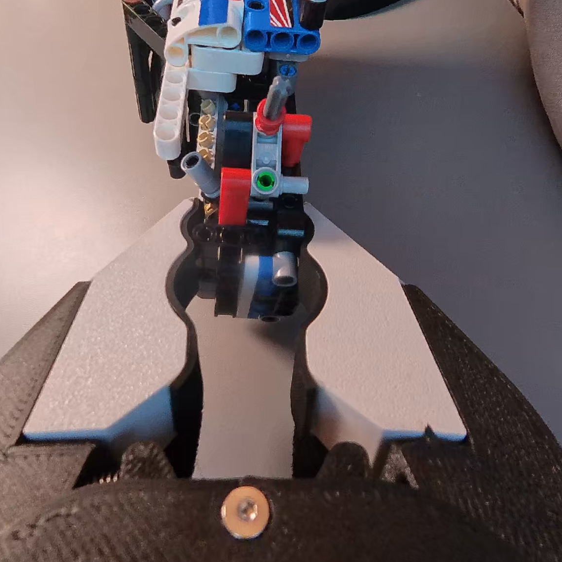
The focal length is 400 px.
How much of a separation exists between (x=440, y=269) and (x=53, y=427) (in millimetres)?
171

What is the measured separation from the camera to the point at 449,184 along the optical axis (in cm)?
21.2

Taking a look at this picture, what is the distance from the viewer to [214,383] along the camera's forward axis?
0.178 meters

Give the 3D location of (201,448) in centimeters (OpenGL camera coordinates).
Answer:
(-3.3, -6.8, -16.7)

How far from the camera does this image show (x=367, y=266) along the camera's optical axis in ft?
0.337

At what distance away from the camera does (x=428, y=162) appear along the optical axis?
21.9cm

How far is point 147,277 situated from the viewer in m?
0.094

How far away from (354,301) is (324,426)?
0.094 feet

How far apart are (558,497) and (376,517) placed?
2.8 centimetres

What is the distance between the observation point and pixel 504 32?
260 millimetres

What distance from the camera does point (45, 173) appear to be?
0.826 feet

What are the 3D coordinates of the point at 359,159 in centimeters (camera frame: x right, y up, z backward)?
(4.4, 7.1, -22.6)

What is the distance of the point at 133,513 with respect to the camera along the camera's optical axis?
0.170 ft

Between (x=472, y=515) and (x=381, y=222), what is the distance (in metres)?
0.161

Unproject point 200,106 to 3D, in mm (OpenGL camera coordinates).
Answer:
(-28, 60, -128)

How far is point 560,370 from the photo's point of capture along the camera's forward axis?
16.7 cm
